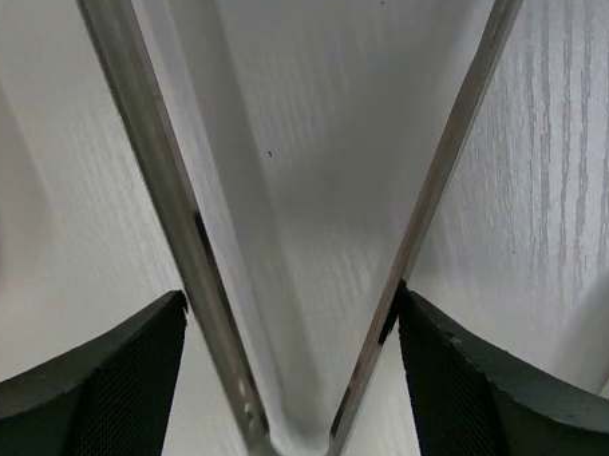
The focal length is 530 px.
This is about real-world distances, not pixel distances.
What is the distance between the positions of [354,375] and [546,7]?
12.4 centimetres

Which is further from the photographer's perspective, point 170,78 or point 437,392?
point 170,78

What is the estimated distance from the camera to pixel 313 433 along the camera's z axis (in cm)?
19.5

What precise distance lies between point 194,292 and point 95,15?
3.50 inches

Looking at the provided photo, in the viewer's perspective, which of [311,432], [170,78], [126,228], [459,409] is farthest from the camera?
[311,432]

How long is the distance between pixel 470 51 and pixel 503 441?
94mm

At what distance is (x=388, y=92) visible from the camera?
138mm

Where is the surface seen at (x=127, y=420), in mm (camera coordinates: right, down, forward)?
(-33, 36, 98)

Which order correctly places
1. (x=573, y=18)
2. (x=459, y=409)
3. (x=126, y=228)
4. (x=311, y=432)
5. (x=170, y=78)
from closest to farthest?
(x=459, y=409) < (x=573, y=18) < (x=170, y=78) < (x=126, y=228) < (x=311, y=432)

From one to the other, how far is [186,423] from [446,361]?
0.441 ft

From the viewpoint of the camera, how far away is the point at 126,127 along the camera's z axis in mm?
155

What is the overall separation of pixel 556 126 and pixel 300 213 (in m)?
0.073

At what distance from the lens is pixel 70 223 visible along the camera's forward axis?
0.173 metres

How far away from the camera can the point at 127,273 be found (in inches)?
7.00

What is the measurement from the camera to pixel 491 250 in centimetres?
15.2

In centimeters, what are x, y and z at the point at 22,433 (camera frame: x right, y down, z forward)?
(-3.3, 2.4, 6.0)

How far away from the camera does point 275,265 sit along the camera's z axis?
0.167 meters

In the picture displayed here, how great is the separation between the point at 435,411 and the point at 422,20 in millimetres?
92

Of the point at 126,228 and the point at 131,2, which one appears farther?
the point at 126,228

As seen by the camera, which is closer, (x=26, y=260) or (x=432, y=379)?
(x=432, y=379)

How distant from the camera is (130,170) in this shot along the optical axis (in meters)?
0.161

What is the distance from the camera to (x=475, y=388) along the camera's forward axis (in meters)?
0.087

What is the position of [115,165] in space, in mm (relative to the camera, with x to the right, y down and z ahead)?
(-58, -19, 161)
